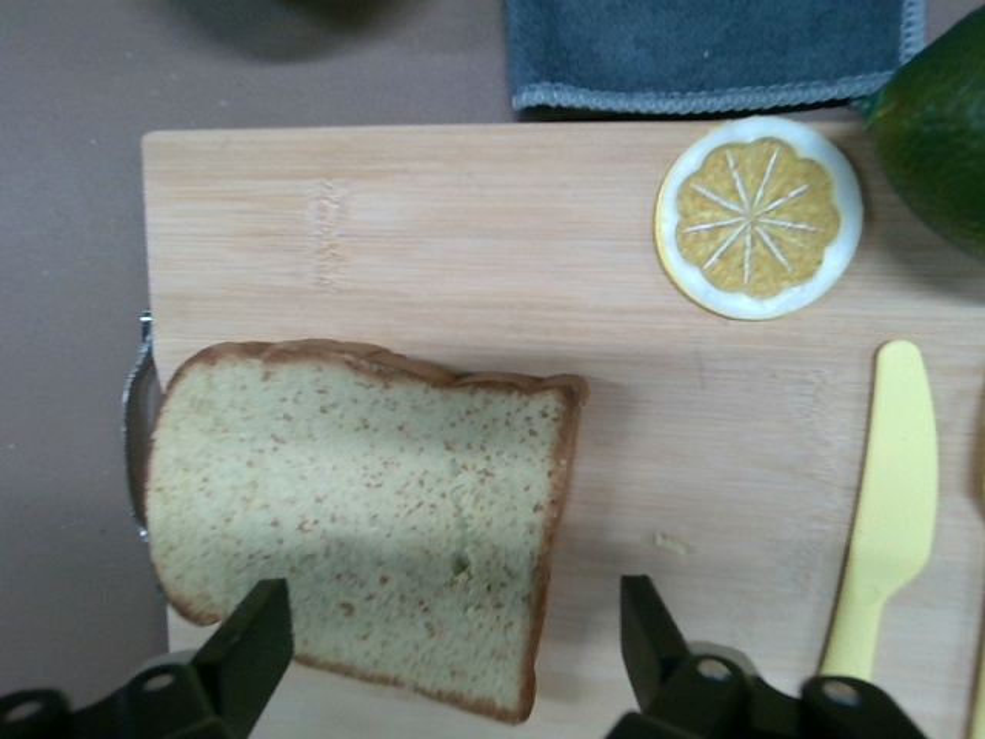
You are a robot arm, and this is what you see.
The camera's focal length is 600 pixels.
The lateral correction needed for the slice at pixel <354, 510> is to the left.
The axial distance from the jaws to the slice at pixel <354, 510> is 0.033 m.
